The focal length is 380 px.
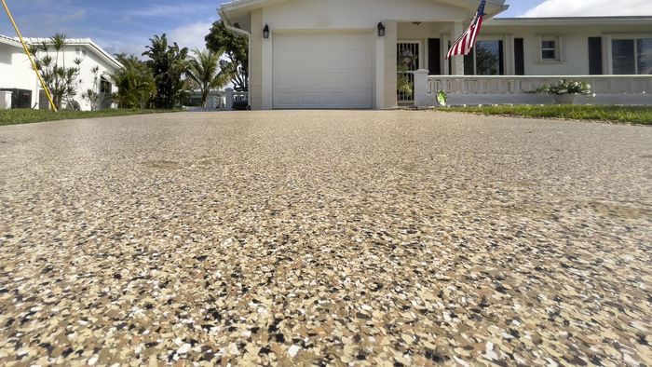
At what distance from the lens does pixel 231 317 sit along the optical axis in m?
0.63

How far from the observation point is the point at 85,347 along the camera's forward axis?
21.5 inches

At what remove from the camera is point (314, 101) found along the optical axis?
10.6 metres

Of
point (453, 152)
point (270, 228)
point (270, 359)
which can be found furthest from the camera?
point (453, 152)

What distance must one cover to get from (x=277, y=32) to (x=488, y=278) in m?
10.7

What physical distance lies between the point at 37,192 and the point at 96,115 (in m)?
8.23

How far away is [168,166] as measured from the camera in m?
2.06

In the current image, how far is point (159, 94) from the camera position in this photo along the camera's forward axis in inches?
795

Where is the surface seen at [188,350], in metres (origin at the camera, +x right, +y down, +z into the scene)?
(-0.20, 0.24, 0.55)

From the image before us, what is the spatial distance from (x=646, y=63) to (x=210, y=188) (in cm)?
1692

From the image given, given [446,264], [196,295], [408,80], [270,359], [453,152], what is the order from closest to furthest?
[270,359] < [196,295] < [446,264] < [453,152] < [408,80]

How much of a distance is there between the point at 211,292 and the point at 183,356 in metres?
0.17

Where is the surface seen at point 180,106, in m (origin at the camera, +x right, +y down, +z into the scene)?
(-7.87, -4.15, 20.50)

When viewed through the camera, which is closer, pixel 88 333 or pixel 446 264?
pixel 88 333

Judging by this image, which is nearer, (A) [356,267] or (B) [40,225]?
(A) [356,267]

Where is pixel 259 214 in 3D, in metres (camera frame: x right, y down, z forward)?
(-0.21, 0.10, 1.18)

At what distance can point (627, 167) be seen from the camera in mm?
1953

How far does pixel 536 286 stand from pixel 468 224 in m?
0.37

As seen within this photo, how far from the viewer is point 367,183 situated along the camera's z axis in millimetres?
1630

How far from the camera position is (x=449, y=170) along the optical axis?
188 centimetres

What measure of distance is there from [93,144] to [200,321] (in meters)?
2.98

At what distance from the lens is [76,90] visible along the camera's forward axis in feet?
61.3

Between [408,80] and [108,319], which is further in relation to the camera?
[408,80]
